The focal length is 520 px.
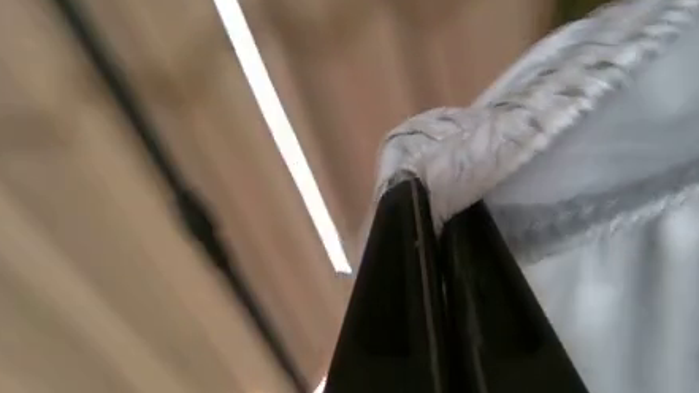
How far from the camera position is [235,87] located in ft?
2.510

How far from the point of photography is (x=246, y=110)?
0.789 meters

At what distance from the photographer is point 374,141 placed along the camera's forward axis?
86.2 cm

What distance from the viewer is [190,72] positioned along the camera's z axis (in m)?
0.749

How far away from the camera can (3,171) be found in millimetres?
735

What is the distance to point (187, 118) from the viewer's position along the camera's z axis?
0.800 metres

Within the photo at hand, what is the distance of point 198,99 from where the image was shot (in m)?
0.780

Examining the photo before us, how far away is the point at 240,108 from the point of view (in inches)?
31.11

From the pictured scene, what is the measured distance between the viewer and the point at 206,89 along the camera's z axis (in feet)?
2.524
